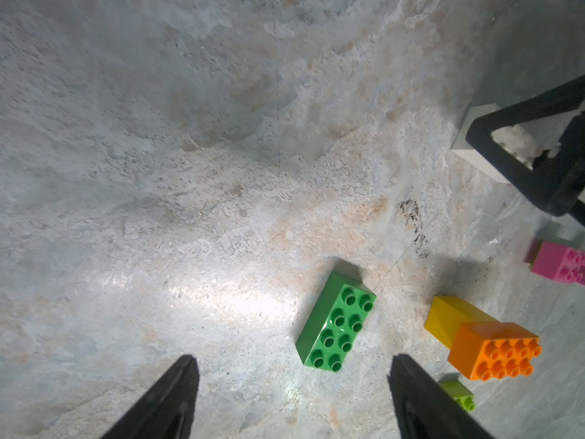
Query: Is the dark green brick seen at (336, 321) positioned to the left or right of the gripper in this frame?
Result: right
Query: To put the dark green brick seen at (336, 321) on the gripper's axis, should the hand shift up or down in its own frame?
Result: down
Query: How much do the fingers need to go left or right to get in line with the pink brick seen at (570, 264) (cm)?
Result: 25.9 centimetres right
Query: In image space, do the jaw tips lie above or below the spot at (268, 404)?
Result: above
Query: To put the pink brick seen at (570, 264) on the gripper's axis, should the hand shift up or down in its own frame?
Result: down
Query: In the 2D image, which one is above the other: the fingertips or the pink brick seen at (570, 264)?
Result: the pink brick seen at (570, 264)
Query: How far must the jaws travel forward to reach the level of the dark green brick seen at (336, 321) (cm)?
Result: 6.5 centimetres
